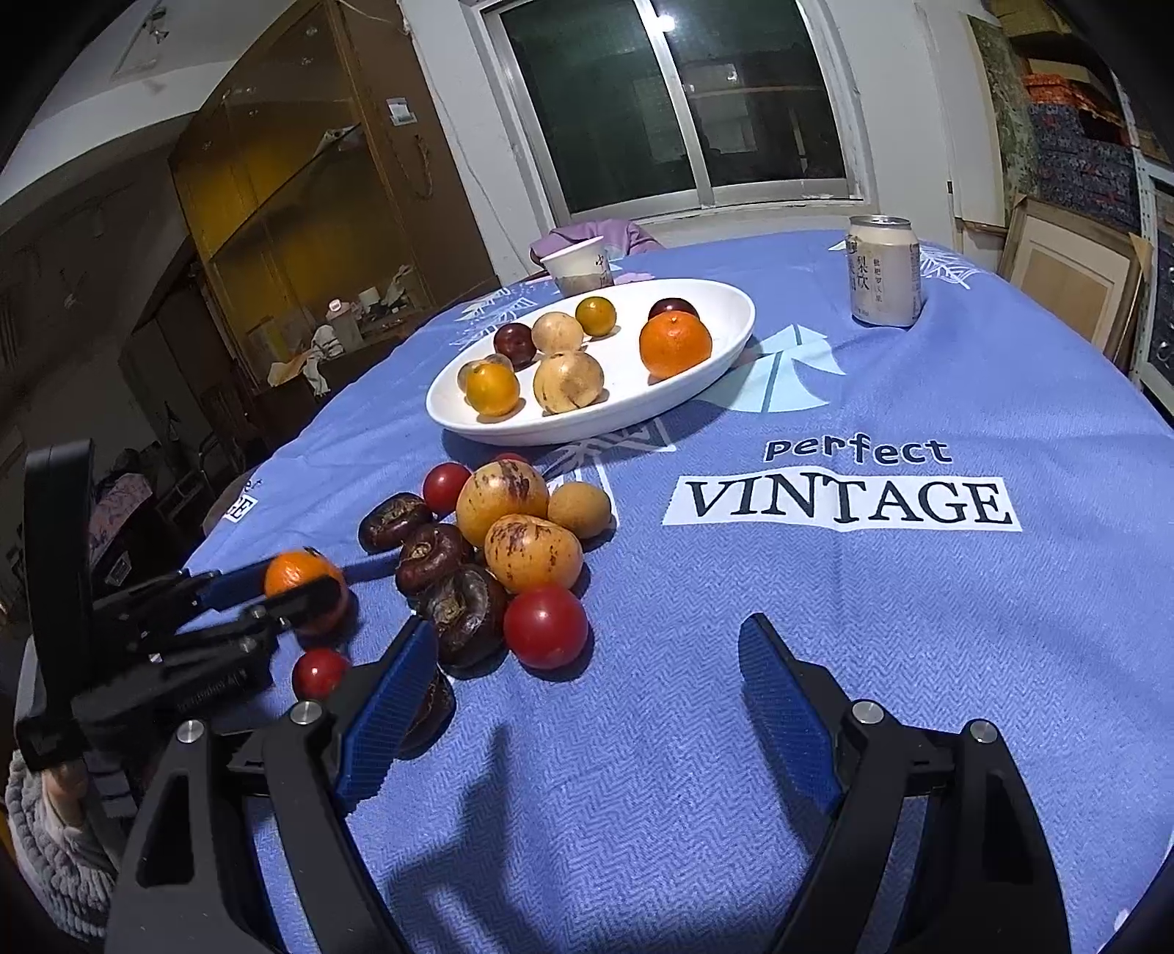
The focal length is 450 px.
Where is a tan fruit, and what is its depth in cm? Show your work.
Location: (527, 551)
Edges: (485, 553), (582, 553)
Apparent size = 582 - 485 = 97 px
Physical size ~ 3.8 cm
Depth = focal length * physical size / apparent size = 450 * 3.8 / 97 = 17.6 cm
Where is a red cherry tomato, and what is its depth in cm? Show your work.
Location: (544, 621)
Edges: (505, 640), (586, 616)
Apparent size = sqrt((586 - 505)**2 + (640 - 616)**2) = 84 px
Physical size ~ 3.0 cm
Depth = focal length * physical size / apparent size = 450 * 3.0 / 84 = 16.1 cm
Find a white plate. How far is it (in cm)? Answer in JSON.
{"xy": [727, 310], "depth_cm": 31.8}
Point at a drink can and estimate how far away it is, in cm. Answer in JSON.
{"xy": [882, 243], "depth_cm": 24.5}
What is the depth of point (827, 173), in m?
1.077
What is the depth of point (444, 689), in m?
0.154
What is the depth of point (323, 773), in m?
0.056
